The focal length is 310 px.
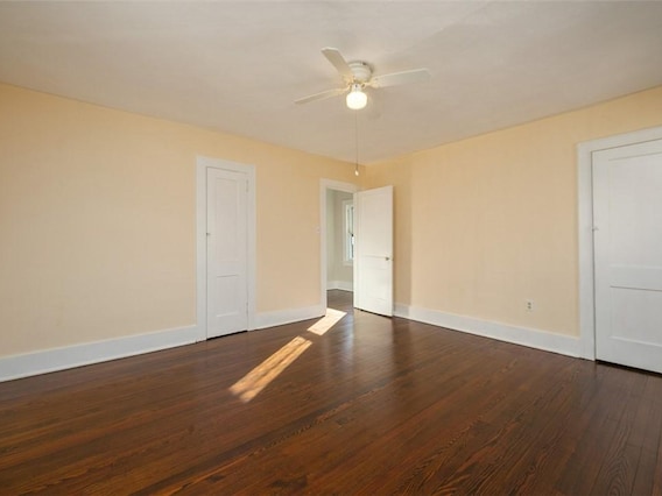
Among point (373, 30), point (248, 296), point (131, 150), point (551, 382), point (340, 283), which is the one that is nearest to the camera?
point (373, 30)

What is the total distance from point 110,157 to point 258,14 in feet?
7.61

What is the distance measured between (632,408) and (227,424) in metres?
2.87

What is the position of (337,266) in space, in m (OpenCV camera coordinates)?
(0.17, 0.48, 8.37)

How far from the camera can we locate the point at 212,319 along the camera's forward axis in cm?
392

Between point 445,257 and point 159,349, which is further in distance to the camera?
point 445,257

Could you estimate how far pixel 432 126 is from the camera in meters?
3.71

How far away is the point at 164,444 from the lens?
1866 millimetres

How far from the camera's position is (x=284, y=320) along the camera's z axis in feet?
15.1

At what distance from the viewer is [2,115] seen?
2.69 metres

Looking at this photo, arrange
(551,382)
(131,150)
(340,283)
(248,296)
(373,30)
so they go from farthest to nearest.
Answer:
(340,283), (248,296), (131,150), (551,382), (373,30)

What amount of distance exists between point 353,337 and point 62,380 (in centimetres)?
292

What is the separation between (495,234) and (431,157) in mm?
1466

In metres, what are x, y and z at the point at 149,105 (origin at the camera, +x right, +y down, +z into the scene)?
(-1.84, -1.44, 3.14)

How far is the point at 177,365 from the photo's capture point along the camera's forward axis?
10.1 ft

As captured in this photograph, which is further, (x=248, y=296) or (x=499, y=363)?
(x=248, y=296)

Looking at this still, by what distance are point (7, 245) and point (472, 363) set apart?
441 centimetres

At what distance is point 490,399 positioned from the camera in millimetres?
2389

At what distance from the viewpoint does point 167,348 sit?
3522mm

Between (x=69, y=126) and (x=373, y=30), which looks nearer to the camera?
(x=373, y=30)

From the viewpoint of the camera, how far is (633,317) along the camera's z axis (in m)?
3.00

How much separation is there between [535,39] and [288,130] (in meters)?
2.59

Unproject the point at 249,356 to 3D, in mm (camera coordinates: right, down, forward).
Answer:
(-857, 1150, 3288)
